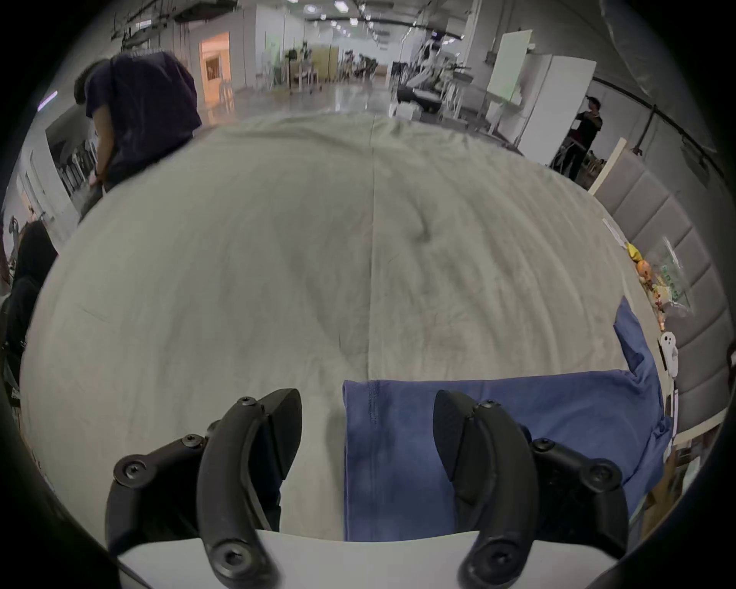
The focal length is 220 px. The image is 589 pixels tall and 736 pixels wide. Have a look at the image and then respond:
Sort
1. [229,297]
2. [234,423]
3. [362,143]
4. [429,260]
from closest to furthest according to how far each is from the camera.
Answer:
[234,423] < [229,297] < [429,260] < [362,143]

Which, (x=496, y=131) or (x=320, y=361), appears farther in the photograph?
(x=496, y=131)

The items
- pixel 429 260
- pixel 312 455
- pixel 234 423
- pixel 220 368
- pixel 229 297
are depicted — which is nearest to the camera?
pixel 234 423

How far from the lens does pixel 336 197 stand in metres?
0.25

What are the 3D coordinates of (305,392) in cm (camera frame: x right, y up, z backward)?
(-4.3, -6.7, -13.7)

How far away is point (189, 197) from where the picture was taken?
24.6cm

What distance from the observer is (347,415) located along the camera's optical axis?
0.13 m

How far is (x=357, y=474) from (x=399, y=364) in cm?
8.4

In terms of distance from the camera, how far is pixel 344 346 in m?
0.16

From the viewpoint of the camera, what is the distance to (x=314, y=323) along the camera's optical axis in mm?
164

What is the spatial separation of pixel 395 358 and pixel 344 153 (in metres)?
0.34

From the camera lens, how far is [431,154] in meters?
0.37

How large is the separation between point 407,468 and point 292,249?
0.686ft

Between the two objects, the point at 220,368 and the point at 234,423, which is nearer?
the point at 234,423

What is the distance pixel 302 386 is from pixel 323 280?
89mm

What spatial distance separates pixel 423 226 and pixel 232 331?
8.63 inches

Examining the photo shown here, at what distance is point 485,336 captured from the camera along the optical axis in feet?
0.57

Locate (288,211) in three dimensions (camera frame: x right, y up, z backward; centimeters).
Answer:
(-9.4, 9.8, -23.2)

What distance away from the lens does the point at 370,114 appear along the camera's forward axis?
0.52 m

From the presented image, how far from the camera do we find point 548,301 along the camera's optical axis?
0.21 meters

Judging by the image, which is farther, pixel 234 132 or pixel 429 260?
pixel 234 132

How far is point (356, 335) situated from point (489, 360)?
0.11 meters

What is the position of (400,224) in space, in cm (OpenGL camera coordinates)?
(3.6, 7.9, -23.5)
